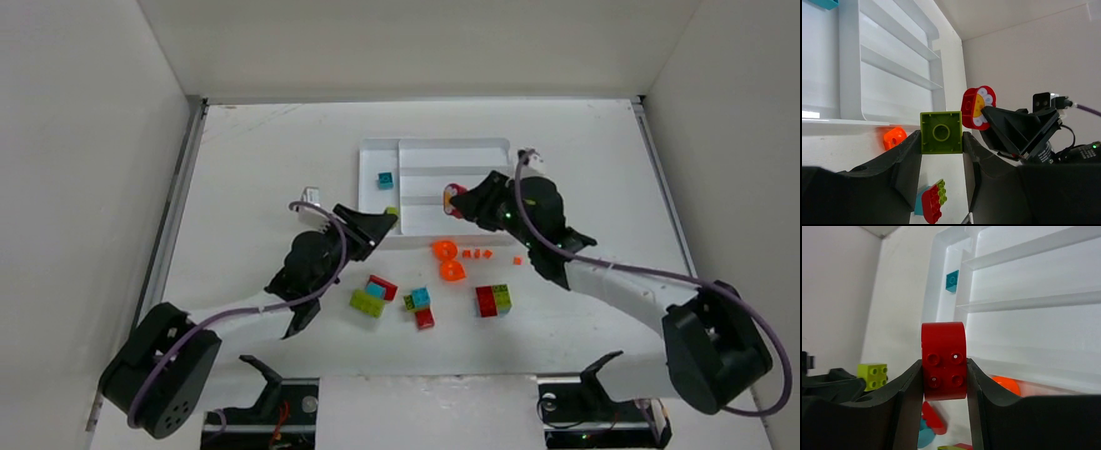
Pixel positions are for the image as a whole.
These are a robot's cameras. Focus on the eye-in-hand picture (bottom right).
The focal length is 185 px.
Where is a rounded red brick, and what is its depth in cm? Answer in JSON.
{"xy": [943, 359], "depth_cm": 12.6}
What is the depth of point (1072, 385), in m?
0.209
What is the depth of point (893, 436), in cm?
6.7
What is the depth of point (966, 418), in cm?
30.8
